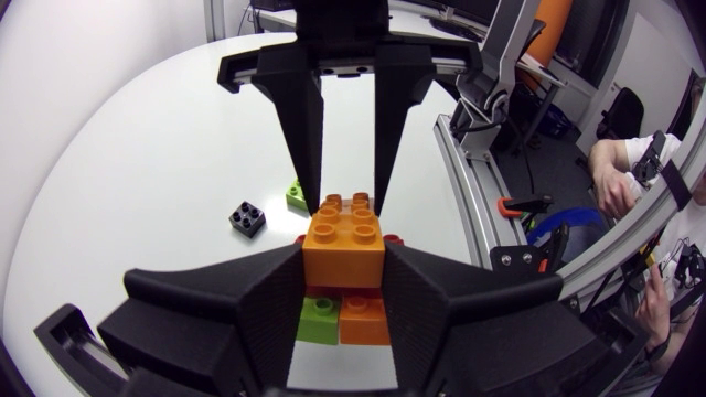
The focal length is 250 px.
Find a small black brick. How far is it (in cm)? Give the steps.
Position in the image: (248, 216)
Edge pixels: (236, 209), (259, 229)
Apparent span = sqrt((259 - 236)**2 + (229 - 209)**2) = 30 px
Real span ~ 3.5 cm
Distance = focal length * real span / apparent span = 250 * 3.5 / 30 = 29.2 cm
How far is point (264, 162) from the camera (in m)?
0.358
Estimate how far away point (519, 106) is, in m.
1.354
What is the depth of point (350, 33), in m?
0.115
